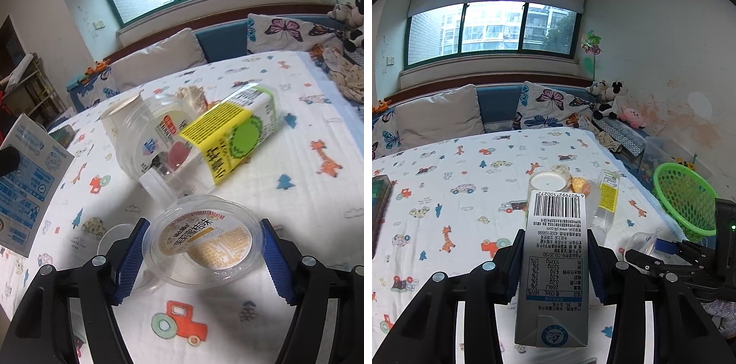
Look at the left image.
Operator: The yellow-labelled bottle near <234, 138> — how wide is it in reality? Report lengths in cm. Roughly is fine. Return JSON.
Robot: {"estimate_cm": 6}
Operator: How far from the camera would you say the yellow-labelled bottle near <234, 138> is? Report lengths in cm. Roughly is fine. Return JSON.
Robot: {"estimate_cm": 17}
